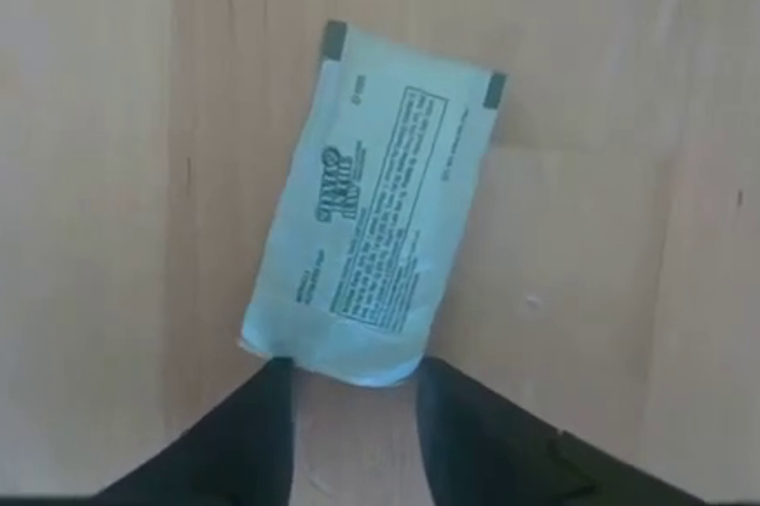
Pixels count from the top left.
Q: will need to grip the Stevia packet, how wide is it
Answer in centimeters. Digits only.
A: 3.2
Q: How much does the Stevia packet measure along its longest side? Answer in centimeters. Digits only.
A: 5.8
